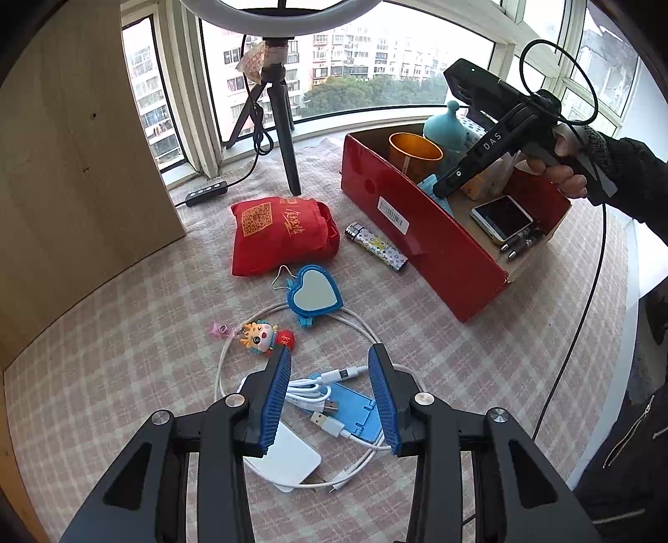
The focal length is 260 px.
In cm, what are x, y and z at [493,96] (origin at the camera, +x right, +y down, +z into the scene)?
(15.5, -17.7, 15.7)

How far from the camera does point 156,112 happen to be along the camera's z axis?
269 millimetres

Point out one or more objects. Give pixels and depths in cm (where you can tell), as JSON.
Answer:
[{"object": "lighter", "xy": [376, 247], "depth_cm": 29.0}, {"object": "white charger", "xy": [288, 460], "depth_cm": 16.3}, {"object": "doll keychain", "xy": [261, 336], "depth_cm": 22.0}, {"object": "red bag", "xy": [280, 234], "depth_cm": 25.5}, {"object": "bench", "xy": [125, 355], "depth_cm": 21.5}, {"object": "white cable", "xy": [309, 389]}]

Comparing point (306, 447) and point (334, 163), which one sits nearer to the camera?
point (306, 447)

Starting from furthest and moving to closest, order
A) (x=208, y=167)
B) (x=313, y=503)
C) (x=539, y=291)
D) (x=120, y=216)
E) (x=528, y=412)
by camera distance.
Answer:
(x=208, y=167), (x=539, y=291), (x=120, y=216), (x=528, y=412), (x=313, y=503)

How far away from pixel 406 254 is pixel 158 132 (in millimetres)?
429

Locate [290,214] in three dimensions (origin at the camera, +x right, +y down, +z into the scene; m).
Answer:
(-0.042, -0.073, 0.266)

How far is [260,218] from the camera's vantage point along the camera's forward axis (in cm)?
26.5

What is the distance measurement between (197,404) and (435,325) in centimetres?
25.3

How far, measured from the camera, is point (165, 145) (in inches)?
12.65

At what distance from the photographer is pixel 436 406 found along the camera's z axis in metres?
0.071

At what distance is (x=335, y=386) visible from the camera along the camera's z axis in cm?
21.4

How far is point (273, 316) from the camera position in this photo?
25.2cm

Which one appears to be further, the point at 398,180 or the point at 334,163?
the point at 334,163

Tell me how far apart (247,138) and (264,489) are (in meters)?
0.512

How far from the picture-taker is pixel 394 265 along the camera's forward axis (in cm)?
27.9

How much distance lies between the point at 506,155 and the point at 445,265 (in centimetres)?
26.7

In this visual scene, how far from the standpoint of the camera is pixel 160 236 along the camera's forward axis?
28.2 cm
